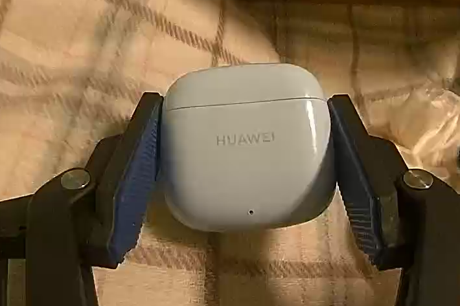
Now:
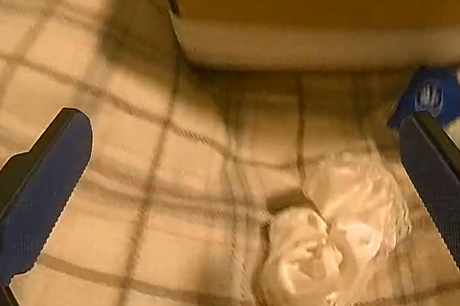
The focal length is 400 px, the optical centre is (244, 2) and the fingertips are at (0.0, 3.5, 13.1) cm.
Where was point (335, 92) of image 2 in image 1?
[386, 23]
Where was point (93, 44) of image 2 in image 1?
out of view
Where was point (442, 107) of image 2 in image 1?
out of view
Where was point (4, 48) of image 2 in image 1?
out of view
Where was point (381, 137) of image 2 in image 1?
[444, 72]
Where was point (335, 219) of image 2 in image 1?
[428, 155]
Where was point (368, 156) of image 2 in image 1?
[446, 89]
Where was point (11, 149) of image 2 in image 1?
[24, 86]
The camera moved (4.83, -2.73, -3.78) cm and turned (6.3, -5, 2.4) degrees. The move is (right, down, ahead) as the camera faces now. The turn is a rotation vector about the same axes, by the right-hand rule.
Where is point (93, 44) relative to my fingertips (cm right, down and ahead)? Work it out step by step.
Match in image 1: out of view, so can't triangulate
Estimated depth ≈ 22.4 cm
Right of the camera ≈ -8.9 cm
Down from the camera ≈ 2.5 cm
From the fingertips = (right, down, depth) - fingertips = (-8.9, 2.5, 22.4) - (0.0, 3.5, 13.1) = (-8.9, -1.0, 9.3) cm
If I closed now, would that point be between the fingertips? no
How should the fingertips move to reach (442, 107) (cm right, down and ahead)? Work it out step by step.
Match in image 1: out of view, so can't triangulate
Estimated depth ≈ 20.8 cm
Right of the camera ≈ 11.7 cm
Down from the camera ≈ 6.1 cm
From the fingertips = (right, down, depth) - fingertips = (11.7, 6.1, 20.8) - (0.0, 3.5, 13.1) = (11.7, 2.6, 7.7) cm
If I closed now, would that point be between the fingertips? no
